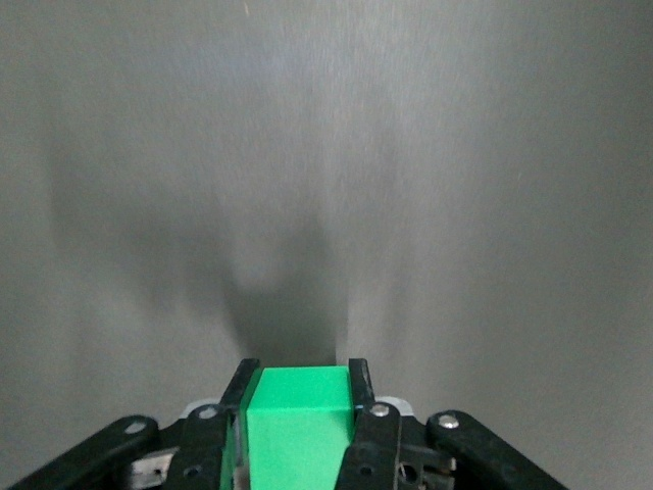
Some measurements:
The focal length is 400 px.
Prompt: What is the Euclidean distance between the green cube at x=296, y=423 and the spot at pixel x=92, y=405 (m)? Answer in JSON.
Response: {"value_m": 0.107}

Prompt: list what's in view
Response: green block, black gripper fingers, grey metallic surface

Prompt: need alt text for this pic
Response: A robot gripper holds a bright green block over a plain grey metallic surface.

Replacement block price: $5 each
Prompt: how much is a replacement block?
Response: A replacement block costs $5.

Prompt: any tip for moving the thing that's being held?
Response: keep a steady grip, move slowly

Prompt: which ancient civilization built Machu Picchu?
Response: the Inca

